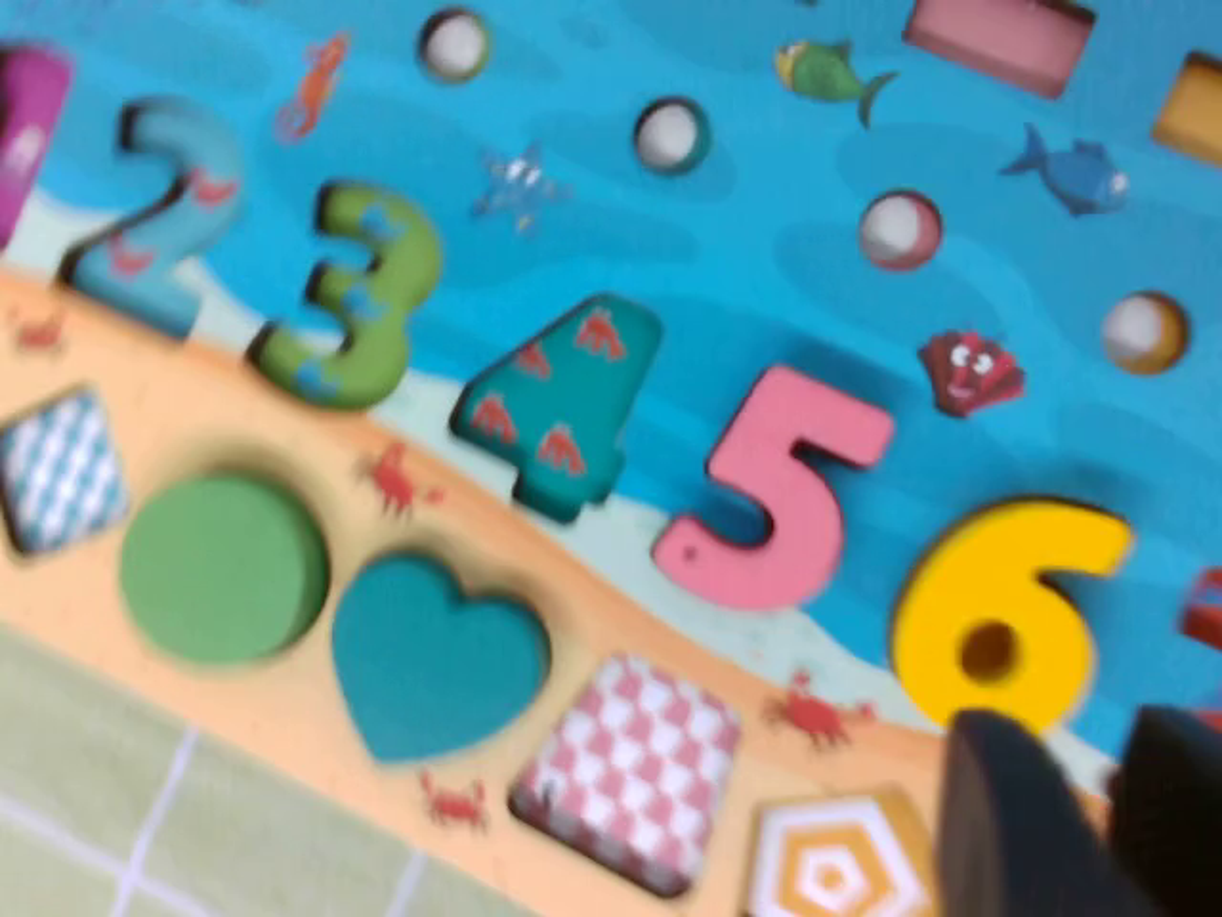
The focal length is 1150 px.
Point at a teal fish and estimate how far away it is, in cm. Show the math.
Position in the image: (816, 71)
Opposite edges: (784, 50), (877, 94)
Size in pixels = sqrt((877 - 784)**2 + (94 - 50)**2) = 103 px
Real size ~ 1.6 cm
Distance from the camera = focal length * real size / size in pixels = 1150 * 1.6 / 103 = 17.9 cm
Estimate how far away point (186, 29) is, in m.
0.20
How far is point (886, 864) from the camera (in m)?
0.19
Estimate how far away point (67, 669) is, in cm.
21.2
